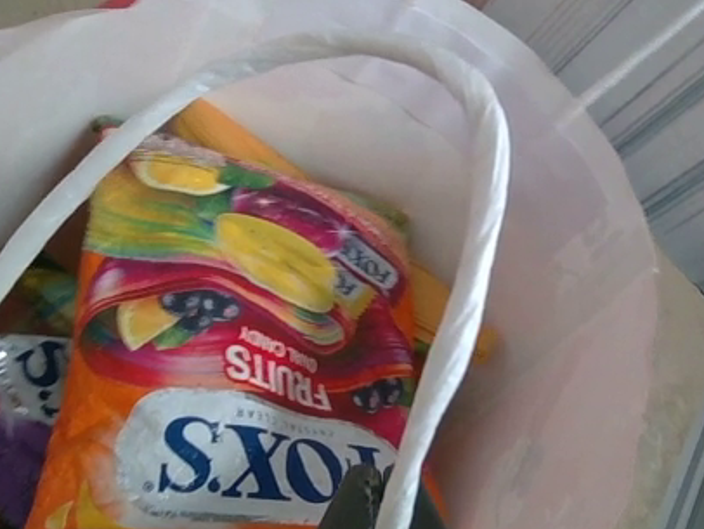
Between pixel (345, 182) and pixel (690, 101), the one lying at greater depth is pixel (690, 101).
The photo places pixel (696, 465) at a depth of 22.1 inches.
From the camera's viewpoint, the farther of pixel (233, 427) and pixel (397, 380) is pixel (397, 380).
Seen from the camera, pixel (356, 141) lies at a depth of 10.8 inches.
